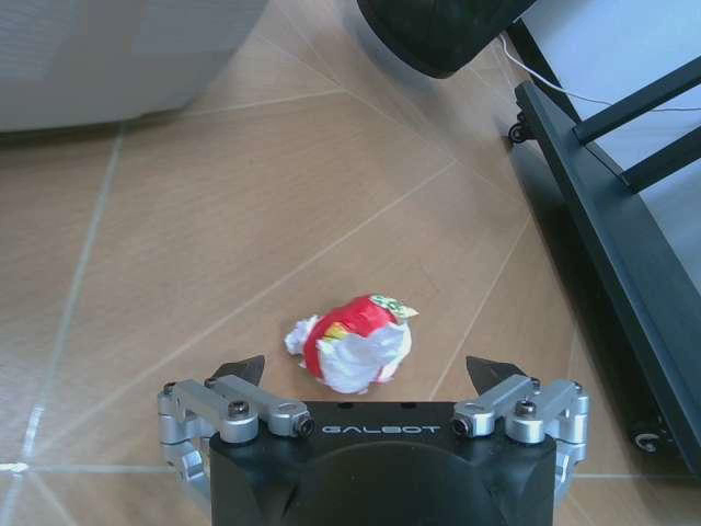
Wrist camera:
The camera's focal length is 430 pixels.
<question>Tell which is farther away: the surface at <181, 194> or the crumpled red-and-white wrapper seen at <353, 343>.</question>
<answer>The surface at <181, 194></answer>
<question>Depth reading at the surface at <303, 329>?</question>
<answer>Approx. 10.4 in</answer>
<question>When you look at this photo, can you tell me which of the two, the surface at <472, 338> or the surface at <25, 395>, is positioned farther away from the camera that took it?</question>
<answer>The surface at <472, 338></answer>
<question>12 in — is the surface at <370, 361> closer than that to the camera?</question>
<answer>Yes</answer>
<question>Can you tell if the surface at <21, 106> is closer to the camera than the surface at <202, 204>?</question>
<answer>Yes</answer>
